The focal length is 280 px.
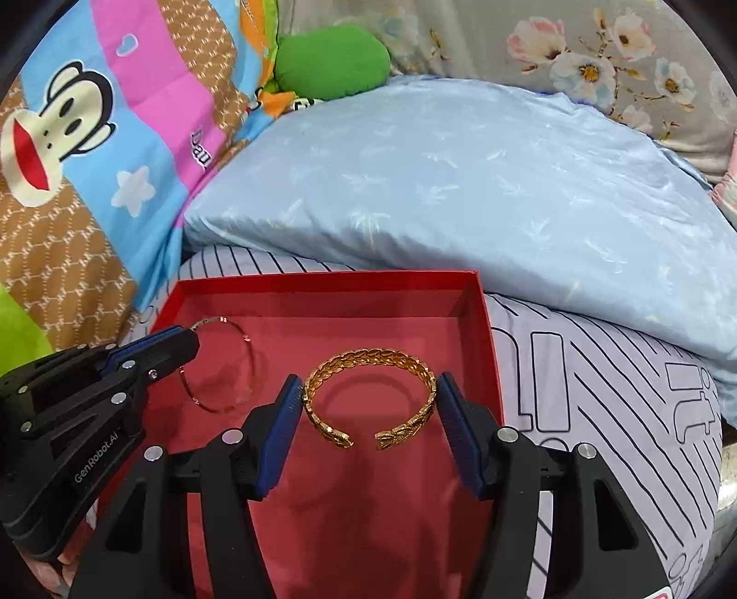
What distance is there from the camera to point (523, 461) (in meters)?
0.060

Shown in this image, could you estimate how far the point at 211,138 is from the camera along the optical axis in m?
0.337

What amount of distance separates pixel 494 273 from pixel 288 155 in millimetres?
325

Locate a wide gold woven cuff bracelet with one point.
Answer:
[369,360]

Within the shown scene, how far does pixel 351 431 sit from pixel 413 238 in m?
0.152

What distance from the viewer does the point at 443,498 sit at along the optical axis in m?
0.134

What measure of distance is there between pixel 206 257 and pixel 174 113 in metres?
0.235

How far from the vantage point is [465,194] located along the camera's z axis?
0.253 metres

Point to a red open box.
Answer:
[488,341]

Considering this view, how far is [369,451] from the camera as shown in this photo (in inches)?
6.19

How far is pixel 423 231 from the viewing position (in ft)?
0.736

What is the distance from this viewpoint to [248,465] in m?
0.067

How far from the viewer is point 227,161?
38.3 cm

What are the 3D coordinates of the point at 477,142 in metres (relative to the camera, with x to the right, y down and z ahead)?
(0.154, -0.239, 0.336)

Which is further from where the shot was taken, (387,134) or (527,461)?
(387,134)

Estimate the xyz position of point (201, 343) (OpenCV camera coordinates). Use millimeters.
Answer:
(-148, 29, 219)

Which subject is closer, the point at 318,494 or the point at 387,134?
the point at 318,494

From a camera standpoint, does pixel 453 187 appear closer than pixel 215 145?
Yes

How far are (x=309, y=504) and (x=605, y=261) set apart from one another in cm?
29.6
